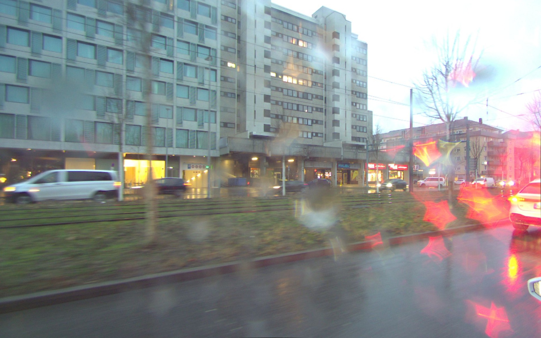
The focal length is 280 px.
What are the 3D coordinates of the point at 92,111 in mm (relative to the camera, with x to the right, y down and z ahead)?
(-20260, -6466, 31175)

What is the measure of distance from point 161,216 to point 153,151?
28890mm

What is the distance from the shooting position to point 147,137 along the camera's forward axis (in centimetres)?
3413

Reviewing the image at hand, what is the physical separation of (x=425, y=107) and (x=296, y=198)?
7.48 meters

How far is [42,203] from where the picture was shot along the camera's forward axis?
11798 millimetres

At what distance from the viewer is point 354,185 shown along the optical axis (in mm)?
45620

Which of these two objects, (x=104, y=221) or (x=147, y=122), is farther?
(x=147, y=122)

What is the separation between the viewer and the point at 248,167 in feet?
156

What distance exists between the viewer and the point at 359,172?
5395 centimetres

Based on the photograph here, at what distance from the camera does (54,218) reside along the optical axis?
768 centimetres

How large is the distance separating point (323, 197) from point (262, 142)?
24381 millimetres

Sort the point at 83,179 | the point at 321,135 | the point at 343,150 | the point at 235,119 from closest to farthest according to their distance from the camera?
the point at 83,179, the point at 343,150, the point at 235,119, the point at 321,135

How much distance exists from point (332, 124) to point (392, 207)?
2094 inches

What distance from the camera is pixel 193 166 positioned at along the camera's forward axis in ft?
129

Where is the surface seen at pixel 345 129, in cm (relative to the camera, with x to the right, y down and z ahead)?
(1696, -932, 6426)

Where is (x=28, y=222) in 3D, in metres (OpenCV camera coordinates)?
(-6.21, 1.26, 7.07)

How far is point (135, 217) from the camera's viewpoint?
813cm

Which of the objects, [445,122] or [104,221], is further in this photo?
[445,122]

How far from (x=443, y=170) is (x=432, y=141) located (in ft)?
100

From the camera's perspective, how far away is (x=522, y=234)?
271 inches

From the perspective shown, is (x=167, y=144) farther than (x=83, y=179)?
Yes

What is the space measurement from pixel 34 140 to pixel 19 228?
29.3 m

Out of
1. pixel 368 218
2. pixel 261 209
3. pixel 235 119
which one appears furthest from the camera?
pixel 235 119
